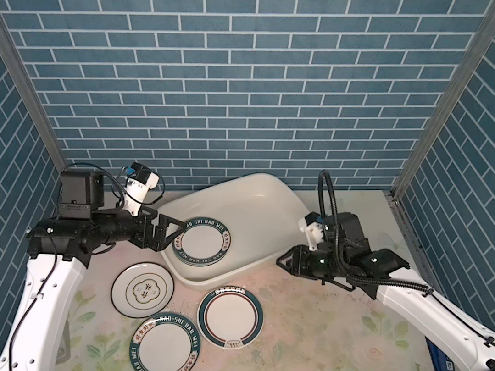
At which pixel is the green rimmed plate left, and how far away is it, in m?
(164, 346), 0.867 m
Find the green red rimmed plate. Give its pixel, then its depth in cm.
(229, 317), 92.6 cm
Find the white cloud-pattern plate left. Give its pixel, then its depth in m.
(140, 290), 0.975 m
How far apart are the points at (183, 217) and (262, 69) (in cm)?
50.8
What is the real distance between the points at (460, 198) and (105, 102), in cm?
105.1
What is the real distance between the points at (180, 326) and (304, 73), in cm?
76.8
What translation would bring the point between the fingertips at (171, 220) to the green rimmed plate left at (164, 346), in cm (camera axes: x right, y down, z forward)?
-4.2, 32.3, 16.2
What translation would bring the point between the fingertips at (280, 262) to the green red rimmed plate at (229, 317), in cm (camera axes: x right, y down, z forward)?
-12.2, 16.3, 11.3
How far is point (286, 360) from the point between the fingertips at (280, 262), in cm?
26.2
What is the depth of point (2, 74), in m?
0.874
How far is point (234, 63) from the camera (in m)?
0.908
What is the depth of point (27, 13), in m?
0.811
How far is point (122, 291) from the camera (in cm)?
97.5
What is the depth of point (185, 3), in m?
0.800
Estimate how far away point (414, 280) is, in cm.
54.0
